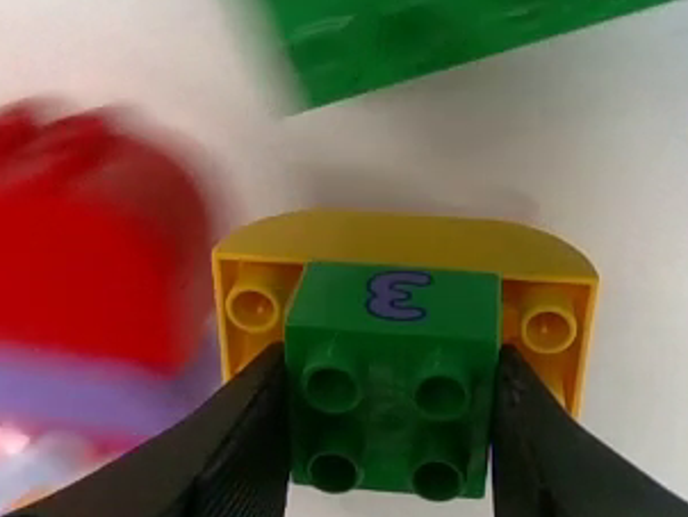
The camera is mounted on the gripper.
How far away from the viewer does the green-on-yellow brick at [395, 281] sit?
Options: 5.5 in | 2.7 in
5.5 in
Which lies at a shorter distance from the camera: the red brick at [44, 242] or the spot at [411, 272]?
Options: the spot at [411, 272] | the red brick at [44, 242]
the spot at [411, 272]
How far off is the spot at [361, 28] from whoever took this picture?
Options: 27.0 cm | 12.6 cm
12.6 cm
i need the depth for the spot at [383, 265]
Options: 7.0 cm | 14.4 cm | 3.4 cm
14.4 cm
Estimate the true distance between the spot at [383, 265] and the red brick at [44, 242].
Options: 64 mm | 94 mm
64 mm
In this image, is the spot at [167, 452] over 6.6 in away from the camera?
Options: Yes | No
No
